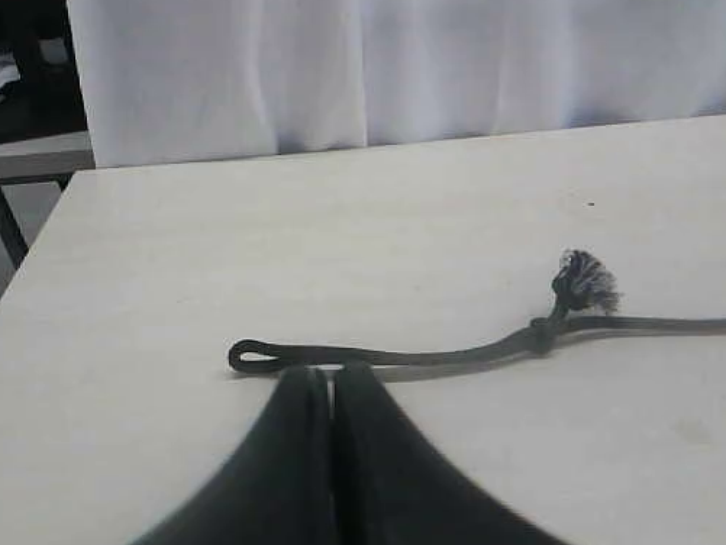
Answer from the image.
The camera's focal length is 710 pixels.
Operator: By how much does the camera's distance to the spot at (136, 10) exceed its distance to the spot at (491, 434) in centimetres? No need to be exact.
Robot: That's about 23 cm.
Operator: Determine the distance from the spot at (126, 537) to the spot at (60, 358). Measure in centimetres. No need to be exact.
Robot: Looks like 15 cm.
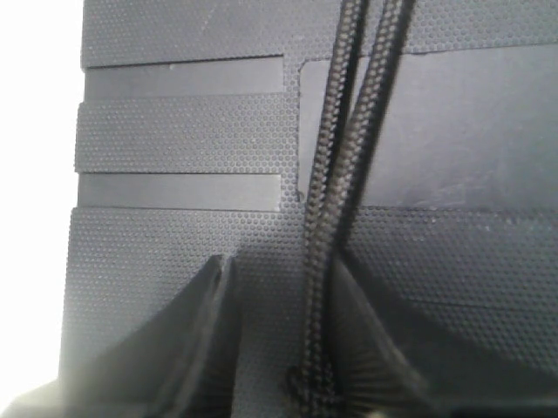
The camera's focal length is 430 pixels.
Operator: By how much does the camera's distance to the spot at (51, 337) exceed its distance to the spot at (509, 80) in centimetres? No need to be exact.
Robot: That's about 4 cm.
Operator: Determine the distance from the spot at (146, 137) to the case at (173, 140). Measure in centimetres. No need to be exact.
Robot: Looks like 1 cm.
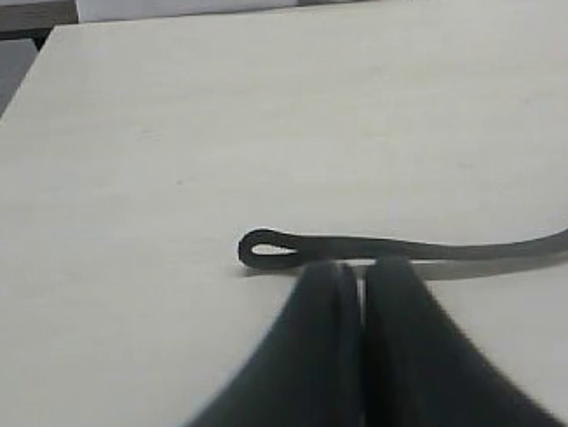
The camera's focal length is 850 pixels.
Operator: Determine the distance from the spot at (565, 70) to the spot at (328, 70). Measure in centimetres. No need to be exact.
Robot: Looks like 16 cm.
